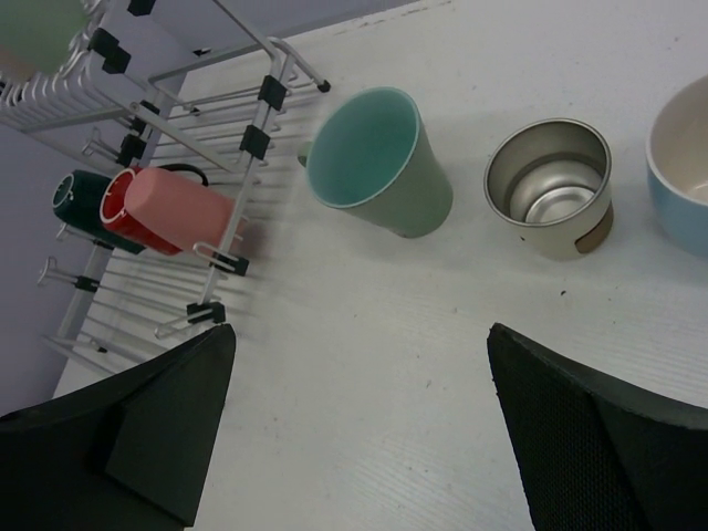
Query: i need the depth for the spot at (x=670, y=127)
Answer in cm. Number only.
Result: 23.6
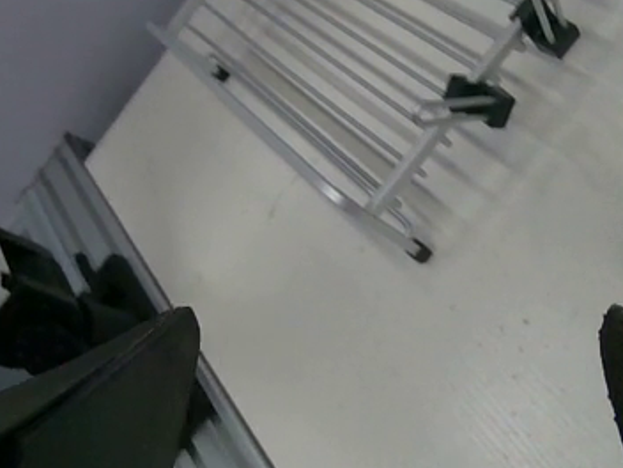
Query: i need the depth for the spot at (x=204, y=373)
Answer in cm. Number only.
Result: 53.9
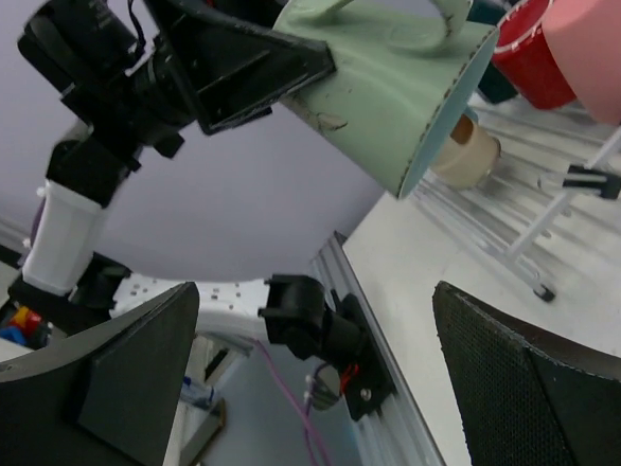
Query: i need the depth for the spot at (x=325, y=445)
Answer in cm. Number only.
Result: 53.0
